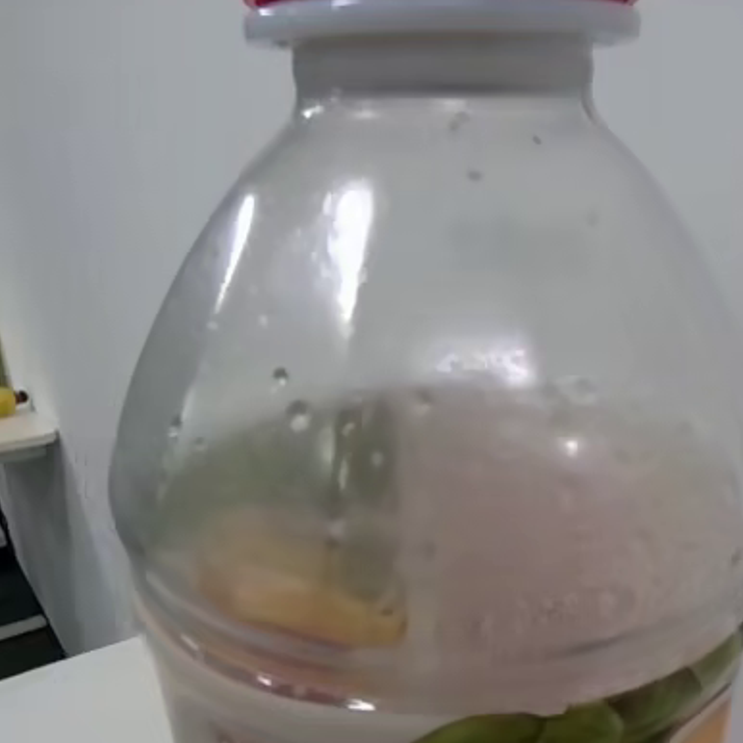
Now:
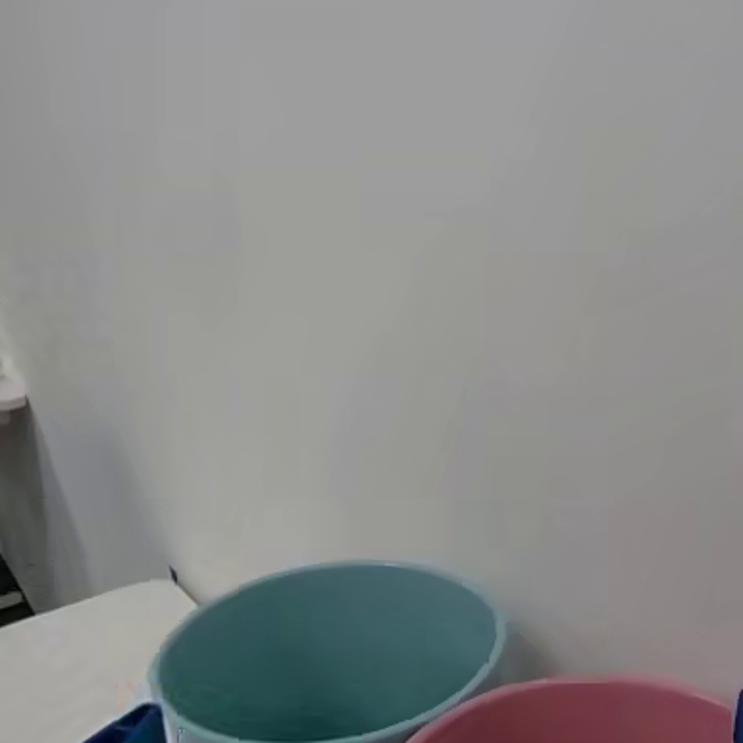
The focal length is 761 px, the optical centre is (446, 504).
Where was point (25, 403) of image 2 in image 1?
[56, 437]
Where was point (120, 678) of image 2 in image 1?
[144, 731]
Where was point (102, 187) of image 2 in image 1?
[142, 249]
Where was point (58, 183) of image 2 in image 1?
[99, 240]
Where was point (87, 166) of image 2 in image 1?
[127, 227]
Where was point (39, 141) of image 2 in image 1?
[82, 199]
